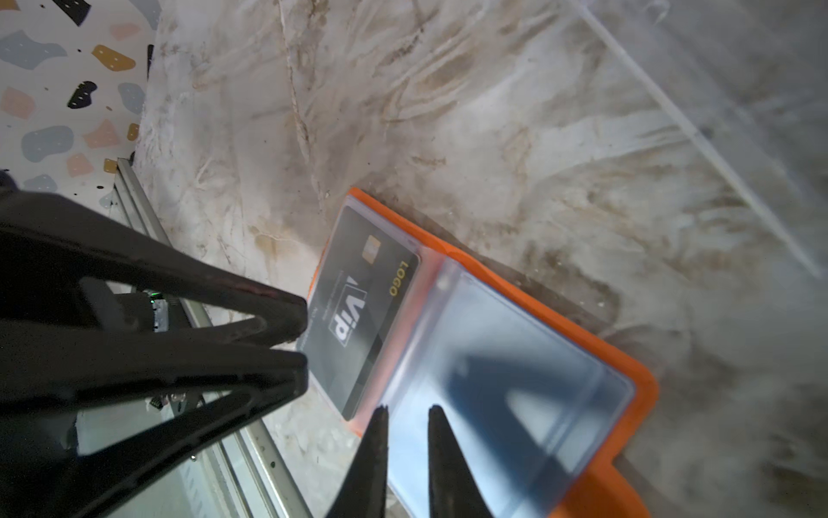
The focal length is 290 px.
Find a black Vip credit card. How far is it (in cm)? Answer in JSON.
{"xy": [366, 274], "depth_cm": 13.6}
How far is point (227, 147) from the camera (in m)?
0.248
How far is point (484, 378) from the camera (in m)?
0.107
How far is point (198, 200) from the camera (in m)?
0.279
